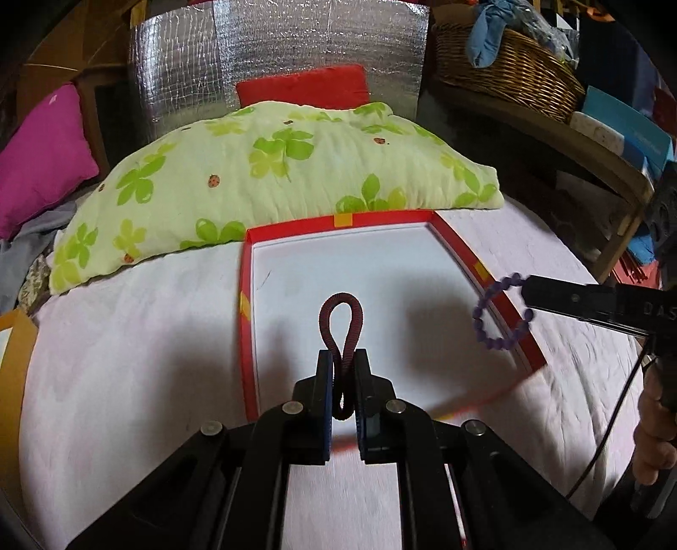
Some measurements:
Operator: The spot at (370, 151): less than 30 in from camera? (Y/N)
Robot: Y
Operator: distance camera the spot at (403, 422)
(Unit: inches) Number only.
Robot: 2.8
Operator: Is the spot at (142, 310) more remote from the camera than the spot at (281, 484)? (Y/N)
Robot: Y
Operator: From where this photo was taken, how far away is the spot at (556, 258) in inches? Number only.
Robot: 14.4
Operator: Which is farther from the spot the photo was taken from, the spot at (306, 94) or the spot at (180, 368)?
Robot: spot at (306, 94)
